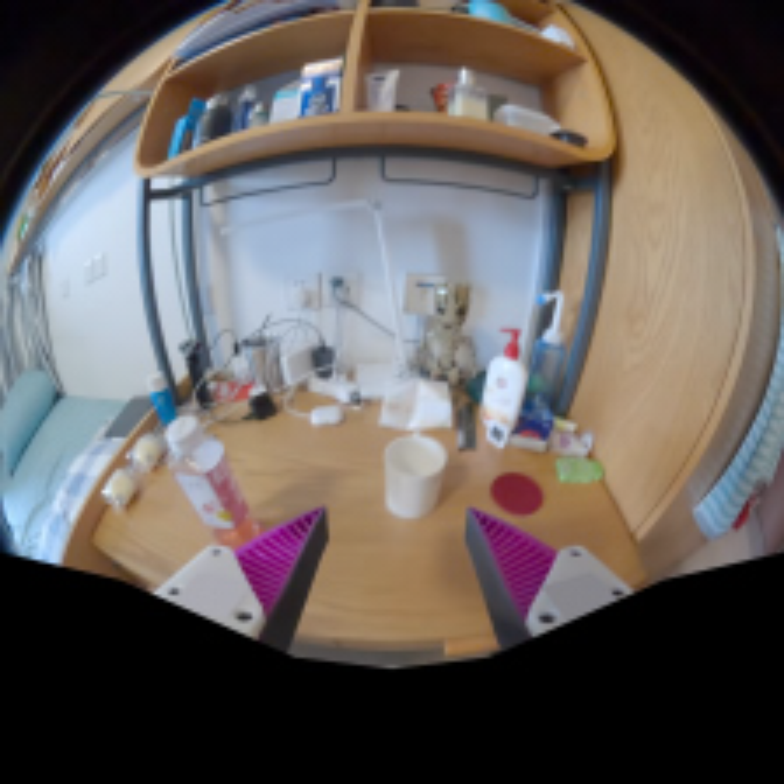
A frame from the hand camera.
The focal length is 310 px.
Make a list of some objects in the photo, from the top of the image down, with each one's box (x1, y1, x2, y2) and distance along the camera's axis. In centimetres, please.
1. silver bear figurine: [420, 284, 476, 388]; 58.4 cm
2. blue bottle: [522, 290, 567, 438]; 59.9 cm
3. black power adapter: [312, 343, 336, 378]; 62.2 cm
4. blue bottle: [147, 371, 178, 427]; 46.6 cm
5. white tissue: [378, 378, 452, 430]; 54.5 cm
6. black power adapter: [245, 385, 276, 420]; 55.0 cm
7. white computer mouse: [312, 406, 343, 427]; 55.6 cm
8. clear plastic bottle: [164, 416, 262, 550]; 25.0 cm
9. white cup: [385, 434, 448, 518]; 40.9 cm
10. red round coaster: [490, 472, 542, 514]; 42.5 cm

